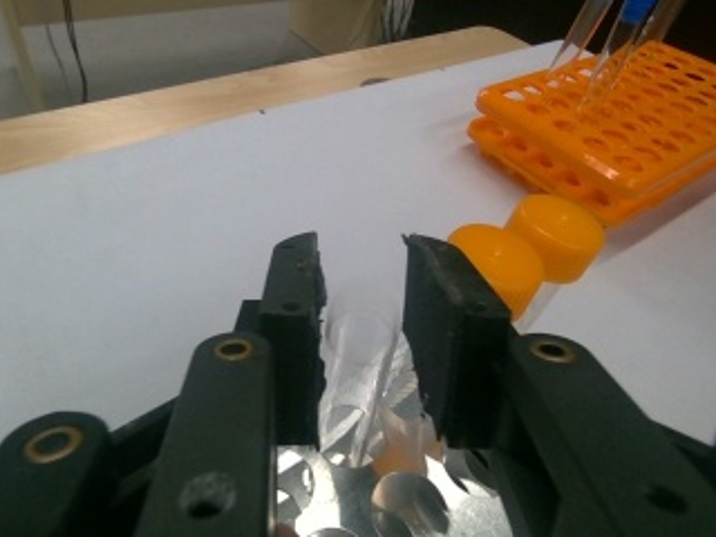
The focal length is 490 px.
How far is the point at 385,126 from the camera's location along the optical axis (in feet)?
1.262

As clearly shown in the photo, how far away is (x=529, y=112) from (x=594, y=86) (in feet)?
0.144

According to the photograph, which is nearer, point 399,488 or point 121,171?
point 399,488

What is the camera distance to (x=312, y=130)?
0.364m

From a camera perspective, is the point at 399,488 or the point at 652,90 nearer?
the point at 399,488

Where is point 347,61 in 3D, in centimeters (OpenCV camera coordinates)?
(-1.1, -21.5, 50.5)

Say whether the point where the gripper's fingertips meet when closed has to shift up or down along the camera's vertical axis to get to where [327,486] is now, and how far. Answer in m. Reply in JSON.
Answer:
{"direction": "down", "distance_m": 0.043}

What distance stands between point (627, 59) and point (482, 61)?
207mm

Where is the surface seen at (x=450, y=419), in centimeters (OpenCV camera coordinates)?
(1.5, 2.5, 8.3)

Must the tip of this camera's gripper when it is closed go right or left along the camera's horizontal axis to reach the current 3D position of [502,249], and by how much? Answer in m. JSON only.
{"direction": "right", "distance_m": 0.026}

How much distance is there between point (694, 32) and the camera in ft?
3.197

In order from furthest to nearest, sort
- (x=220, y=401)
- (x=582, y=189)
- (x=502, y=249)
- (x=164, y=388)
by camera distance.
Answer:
(x=582, y=189), (x=164, y=388), (x=502, y=249), (x=220, y=401)

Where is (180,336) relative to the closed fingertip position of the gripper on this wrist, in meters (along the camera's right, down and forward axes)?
(-0.083, 0.030, 0.110)

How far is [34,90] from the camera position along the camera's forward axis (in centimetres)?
130.3

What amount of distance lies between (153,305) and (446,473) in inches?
6.90

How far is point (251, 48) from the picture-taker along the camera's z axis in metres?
1.992

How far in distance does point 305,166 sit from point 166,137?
101mm

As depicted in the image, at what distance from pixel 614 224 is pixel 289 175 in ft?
0.686

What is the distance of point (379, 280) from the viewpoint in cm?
26.9

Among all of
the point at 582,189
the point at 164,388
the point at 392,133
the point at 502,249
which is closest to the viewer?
the point at 502,249

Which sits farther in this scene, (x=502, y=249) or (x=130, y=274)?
(x=130, y=274)

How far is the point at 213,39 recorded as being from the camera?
6.581 feet

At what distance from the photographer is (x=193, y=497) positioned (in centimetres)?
4.7

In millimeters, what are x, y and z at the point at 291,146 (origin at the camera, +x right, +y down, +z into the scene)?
(-48, -88, 346)

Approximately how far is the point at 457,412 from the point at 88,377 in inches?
7.04

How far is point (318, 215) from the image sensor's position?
29.8cm

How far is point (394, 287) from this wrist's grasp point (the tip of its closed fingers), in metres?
0.158
